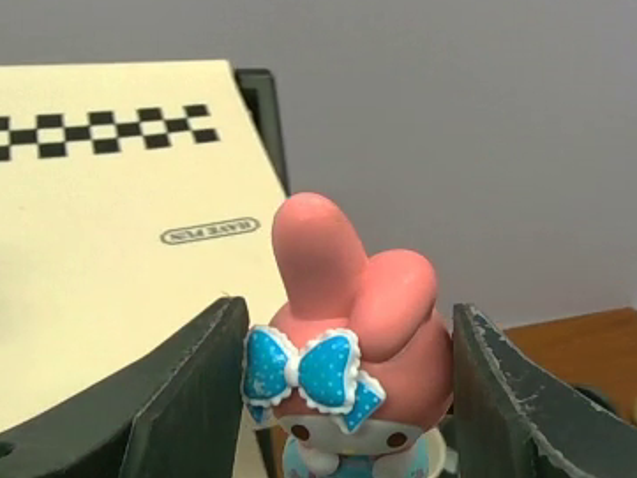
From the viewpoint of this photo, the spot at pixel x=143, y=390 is 9.7 centimetres away.
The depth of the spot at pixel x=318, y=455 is 15.2 centimetres.
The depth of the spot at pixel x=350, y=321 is 13.6 centimetres.
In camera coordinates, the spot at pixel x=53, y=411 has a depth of 9.2 centimetres.
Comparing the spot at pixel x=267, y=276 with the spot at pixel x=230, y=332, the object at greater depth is the spot at pixel x=267, y=276.
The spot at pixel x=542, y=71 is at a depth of 63.5 centimetres.
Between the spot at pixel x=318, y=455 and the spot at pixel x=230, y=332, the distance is 4.1 centimetres.
